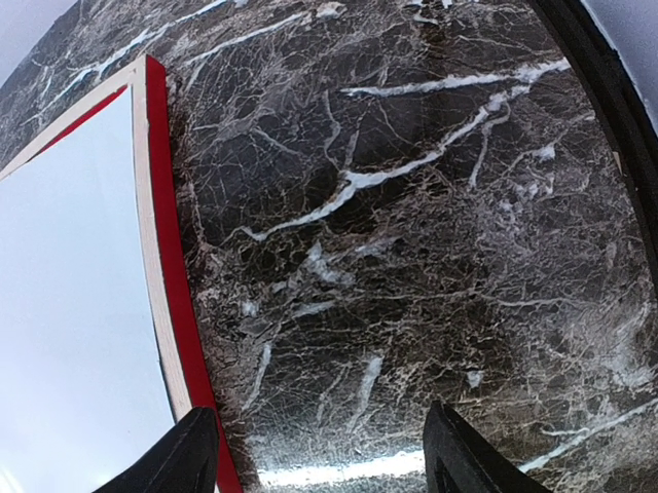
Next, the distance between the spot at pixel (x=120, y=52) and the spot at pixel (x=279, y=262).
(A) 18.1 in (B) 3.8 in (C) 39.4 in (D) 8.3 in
D

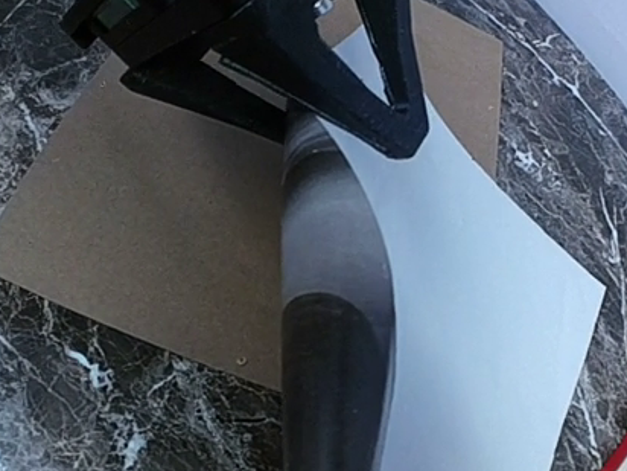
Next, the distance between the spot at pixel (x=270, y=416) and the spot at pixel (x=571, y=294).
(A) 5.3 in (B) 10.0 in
B

